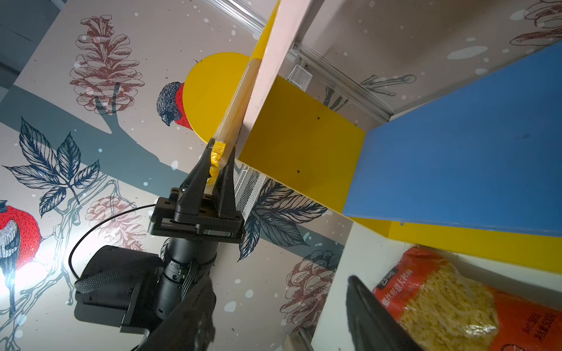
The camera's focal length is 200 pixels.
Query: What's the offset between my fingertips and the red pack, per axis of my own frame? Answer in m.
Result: 0.234 meters right / 0.188 meters down / 0.096 meters forward.
